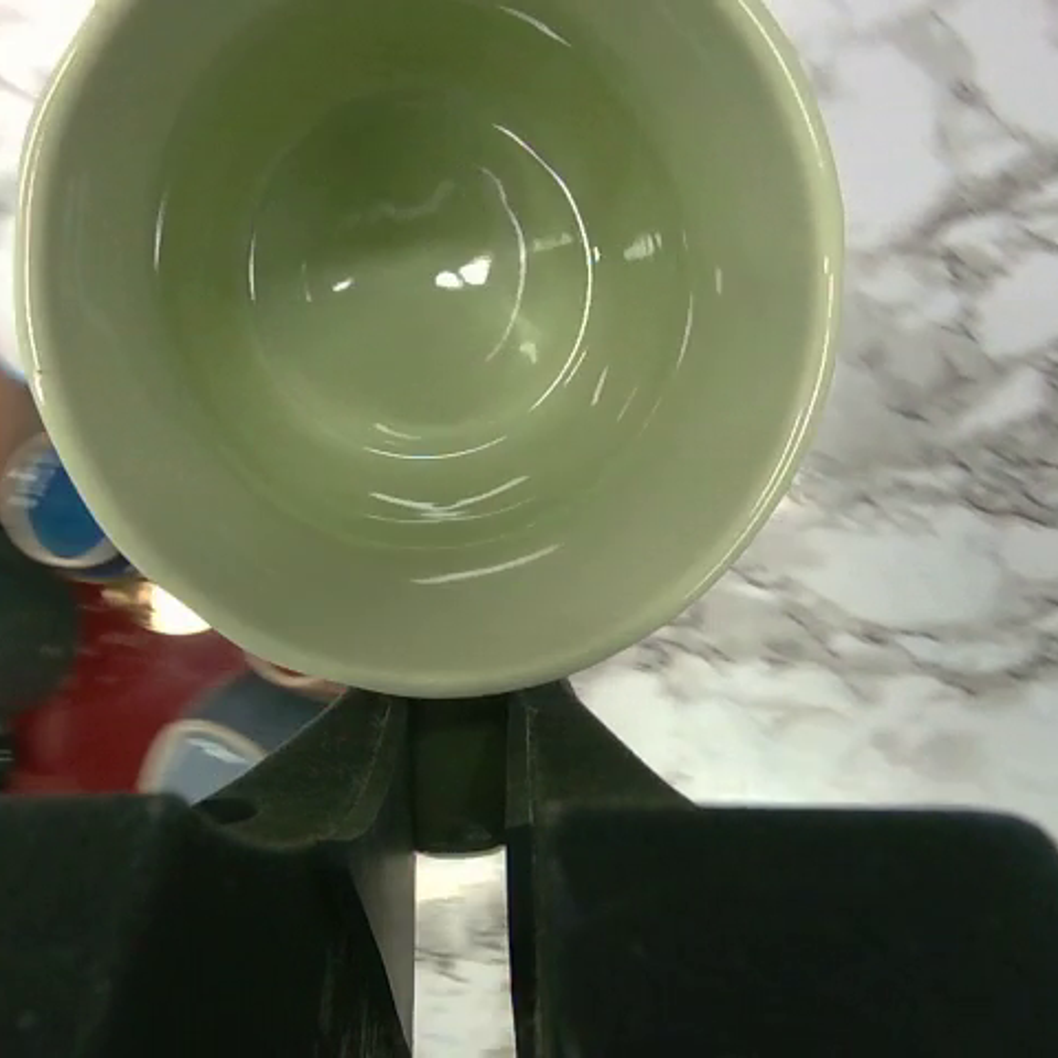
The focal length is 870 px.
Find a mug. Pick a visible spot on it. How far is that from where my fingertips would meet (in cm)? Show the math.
Where the fingertips would meet: pixel (470, 648), depth: about 14.9 cm
Mug: pixel (428, 307), depth: about 15.8 cm
Forward = object depth - fingertip depth = 15.8 - 14.9 = 0.9 cm
Right of the fingertips: about -0.8 cm
Down from the fingertips: about -6.1 cm
Straight-line distance = sqrt(forward^2 + right^2 + down^2) = sqrt(0.9^2 + (-0.8)^2 + (-6.1)^2) = 6.2 cm
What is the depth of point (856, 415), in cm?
36.2
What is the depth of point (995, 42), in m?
0.359
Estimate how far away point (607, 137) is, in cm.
12.5
